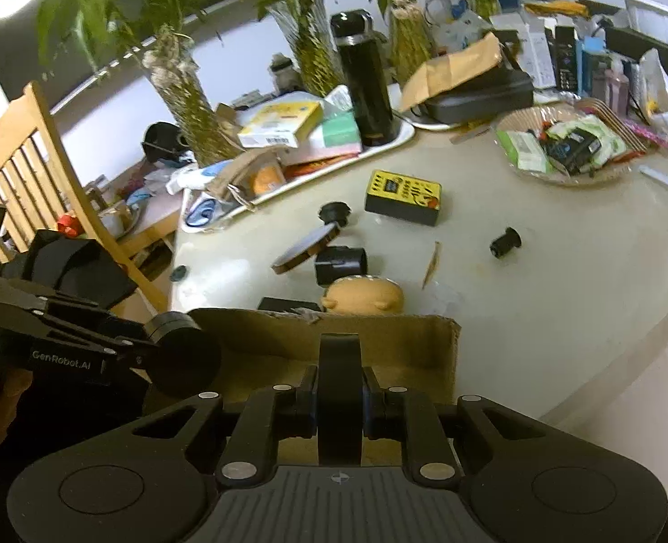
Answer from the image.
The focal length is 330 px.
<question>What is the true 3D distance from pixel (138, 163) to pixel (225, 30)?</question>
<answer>54.2 cm</answer>
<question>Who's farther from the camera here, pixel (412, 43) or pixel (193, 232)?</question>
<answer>pixel (412, 43)</answer>
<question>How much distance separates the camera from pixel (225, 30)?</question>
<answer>85.6 cm</answer>
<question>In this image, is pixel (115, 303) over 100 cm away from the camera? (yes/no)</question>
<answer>no</answer>
